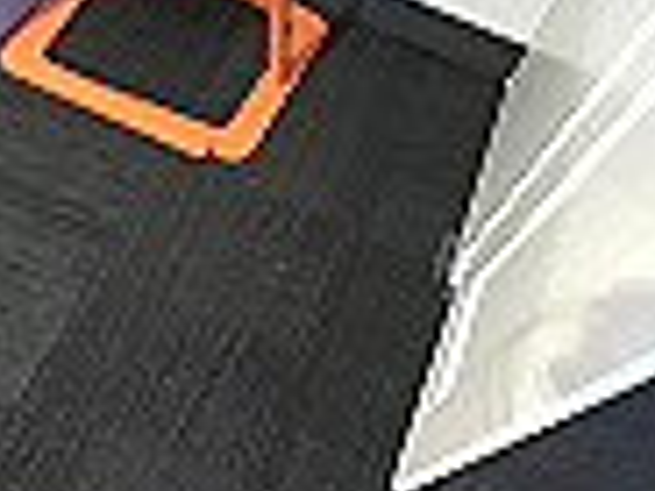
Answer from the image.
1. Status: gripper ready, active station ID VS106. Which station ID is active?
The active station ID is VS106.
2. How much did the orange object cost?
The photo can't tell us its price.
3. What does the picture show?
It shows a dark, textured floor with an orange frame-shaped object at the upper left and a pale structure on the right.
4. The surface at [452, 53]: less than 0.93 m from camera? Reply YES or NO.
NO
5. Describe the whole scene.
A blurry, tilted view shows a dark, textured floor that looks like carpet. An orange frame-like object with rounded corners sits at the upper left. Along the right side is a white or pale structure with ridged edges, and there is a dark area in the bottom right corner.
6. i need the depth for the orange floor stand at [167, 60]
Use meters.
1.23 m
